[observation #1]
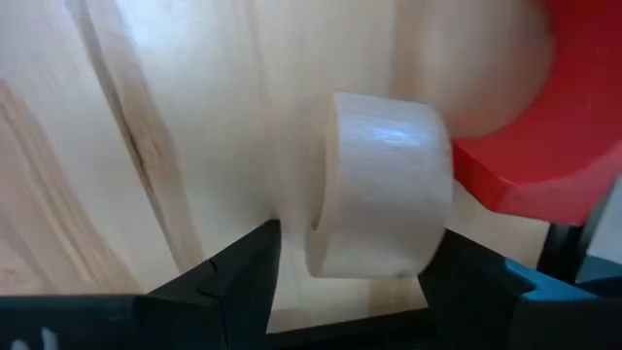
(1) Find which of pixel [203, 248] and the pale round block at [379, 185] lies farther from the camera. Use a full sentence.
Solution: Between pixel [203, 248] and the pale round block at [379, 185], the greater distance from the camera belongs to pixel [203, 248].
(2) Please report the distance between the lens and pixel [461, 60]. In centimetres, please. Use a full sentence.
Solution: The distance between the camera and pixel [461, 60] comes out to 9.3 cm.
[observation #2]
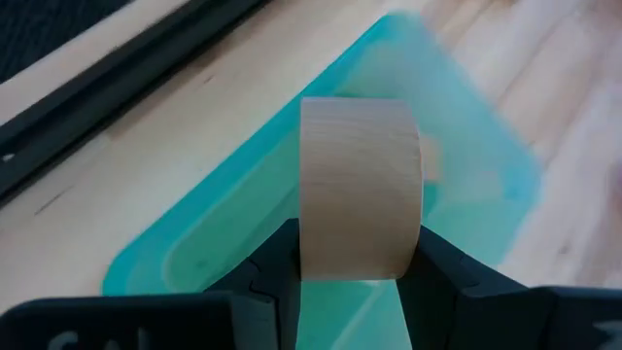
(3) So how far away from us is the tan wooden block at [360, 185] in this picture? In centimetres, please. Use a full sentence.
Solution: The distance between the lens and the tan wooden block at [360, 185] is 7.9 cm.
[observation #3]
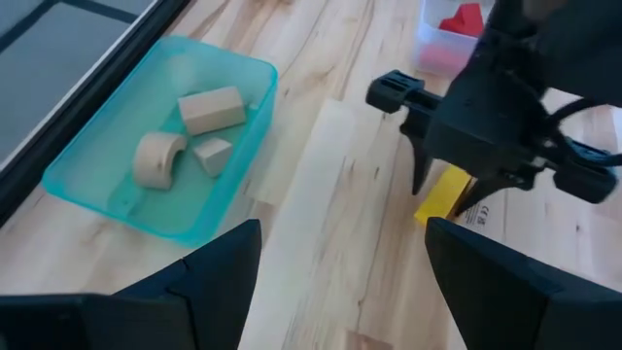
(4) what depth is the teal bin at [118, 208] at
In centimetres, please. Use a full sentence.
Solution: The distance between the camera and the teal bin at [118, 208] comes out to 29.7 cm.
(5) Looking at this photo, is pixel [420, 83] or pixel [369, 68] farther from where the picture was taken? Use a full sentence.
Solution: In terms of distance to the camera, between pixel [420, 83] and pixel [369, 68] the larger belongs to pixel [369, 68].
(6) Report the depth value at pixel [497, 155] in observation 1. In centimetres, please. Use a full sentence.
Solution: Measured from the camera, pixel [497, 155] in observation 1 is 8.5 cm away.
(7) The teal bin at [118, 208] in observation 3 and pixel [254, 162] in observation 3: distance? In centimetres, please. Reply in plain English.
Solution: Straight-line distance, the teal bin at [118, 208] in observation 3 to pixel [254, 162] in observation 3: 13.7 cm.
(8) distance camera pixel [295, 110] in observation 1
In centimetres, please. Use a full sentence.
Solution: The depth of pixel [295, 110] in observation 1 is 9.5 cm.
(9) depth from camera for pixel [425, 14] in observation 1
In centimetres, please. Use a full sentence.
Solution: Along the camera's viewing axis, pixel [425, 14] in observation 1 is 8.6 cm out.
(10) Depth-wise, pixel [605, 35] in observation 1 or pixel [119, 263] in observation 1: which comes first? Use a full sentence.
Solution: Comparing how far pixel [605, 35] in observation 1 and pixel [119, 263] in observation 1 are from the camera, the nearer is pixel [605, 35] in observation 1.
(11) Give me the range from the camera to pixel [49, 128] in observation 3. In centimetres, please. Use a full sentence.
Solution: Pixel [49, 128] in observation 3 has a depth from the camera of 31.1 cm.
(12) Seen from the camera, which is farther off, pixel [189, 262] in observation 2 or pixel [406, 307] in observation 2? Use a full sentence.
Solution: Comparing pixel [406, 307] in observation 2 and pixel [189, 262] in observation 2, the more distant object is pixel [189, 262] in observation 2.
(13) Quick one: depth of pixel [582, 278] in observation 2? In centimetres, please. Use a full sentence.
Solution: Pixel [582, 278] in observation 2 lies at roughly 26.6 cm from the camera.
